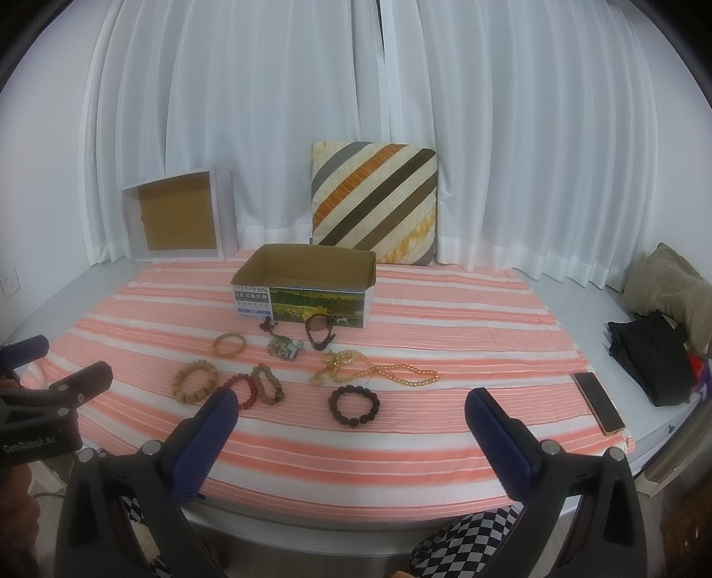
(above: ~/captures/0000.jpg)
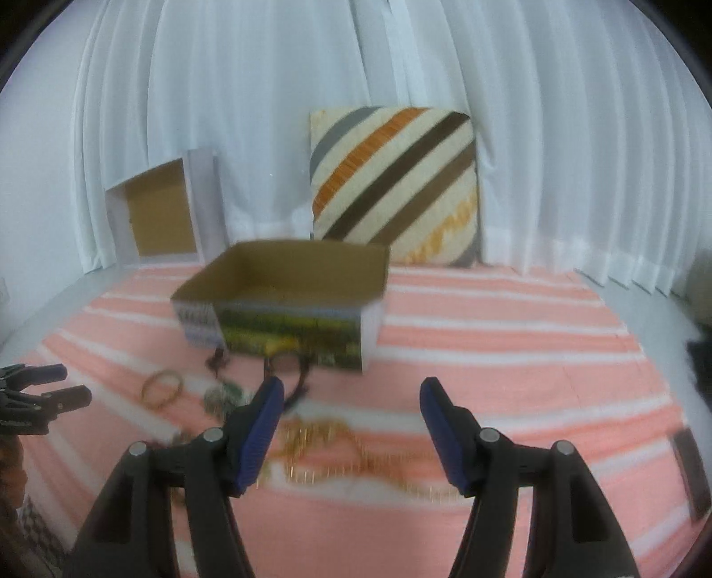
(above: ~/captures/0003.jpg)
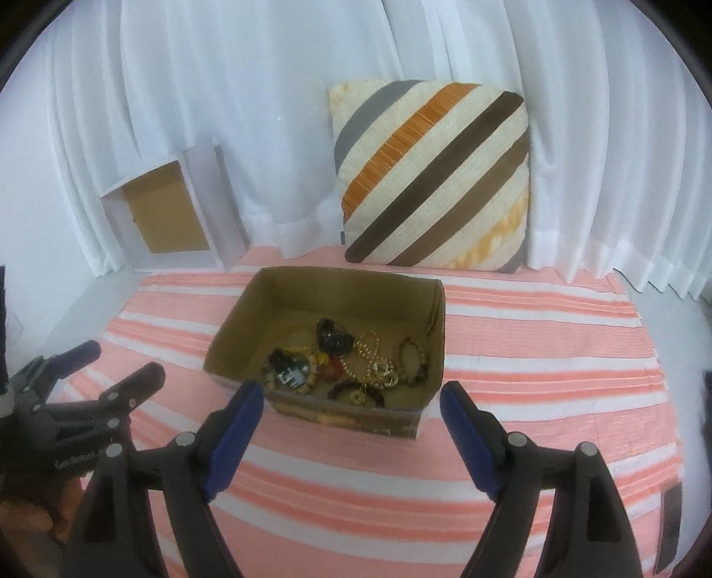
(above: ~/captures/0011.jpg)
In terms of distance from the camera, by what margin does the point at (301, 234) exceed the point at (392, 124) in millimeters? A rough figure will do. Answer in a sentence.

Along the optical axis, the point at (301, 234) is offset behind the point at (392, 124) by 177 mm.

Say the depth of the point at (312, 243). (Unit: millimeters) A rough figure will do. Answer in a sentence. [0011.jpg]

The distance between the lens and the point at (312, 243) is 628 mm.

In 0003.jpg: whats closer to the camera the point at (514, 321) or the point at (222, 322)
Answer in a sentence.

Comparing how far the point at (514, 321) and the point at (222, 322) are from the camera, the nearer is the point at (222, 322).

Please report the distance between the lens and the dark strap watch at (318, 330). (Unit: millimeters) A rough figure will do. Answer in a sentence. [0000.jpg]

The range from the camera to the dark strap watch at (318, 330) is 529 mm.

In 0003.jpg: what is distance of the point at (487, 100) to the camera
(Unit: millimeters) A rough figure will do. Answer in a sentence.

The point at (487, 100) appears at a camera distance of 457 mm.

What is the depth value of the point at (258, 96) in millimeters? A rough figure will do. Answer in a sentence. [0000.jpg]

The distance from the camera to the point at (258, 96) is 670 mm.

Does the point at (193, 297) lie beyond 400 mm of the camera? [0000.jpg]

yep

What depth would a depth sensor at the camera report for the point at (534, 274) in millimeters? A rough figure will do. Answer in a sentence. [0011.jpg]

The depth at the point at (534, 274) is 508 mm.

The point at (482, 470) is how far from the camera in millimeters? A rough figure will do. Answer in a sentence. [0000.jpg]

The depth of the point at (482, 470) is 267 mm.

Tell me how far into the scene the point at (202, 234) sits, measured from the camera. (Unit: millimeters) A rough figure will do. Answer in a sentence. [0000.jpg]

The image puts the point at (202, 234) at a depth of 883 mm.

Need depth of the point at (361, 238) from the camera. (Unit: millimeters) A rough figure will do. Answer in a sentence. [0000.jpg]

The range from the camera to the point at (361, 238) is 814 mm.

